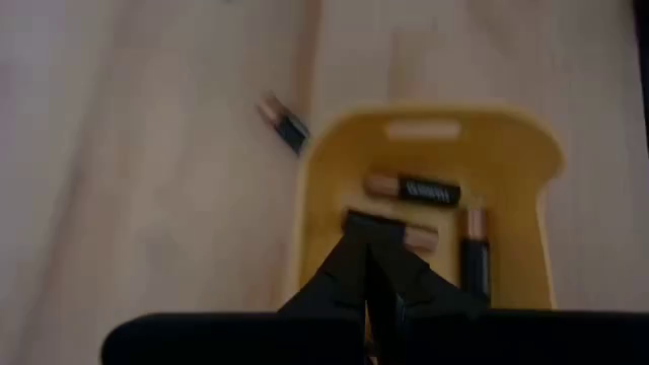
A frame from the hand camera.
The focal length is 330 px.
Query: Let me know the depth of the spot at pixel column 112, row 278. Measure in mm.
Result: 179
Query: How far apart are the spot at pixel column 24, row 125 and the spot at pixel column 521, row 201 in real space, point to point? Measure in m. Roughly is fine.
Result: 0.29
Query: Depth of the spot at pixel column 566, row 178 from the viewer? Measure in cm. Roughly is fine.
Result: 18
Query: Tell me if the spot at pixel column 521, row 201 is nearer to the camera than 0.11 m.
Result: No.
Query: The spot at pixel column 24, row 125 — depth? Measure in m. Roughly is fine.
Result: 0.20
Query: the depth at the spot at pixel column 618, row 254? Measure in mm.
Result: 173
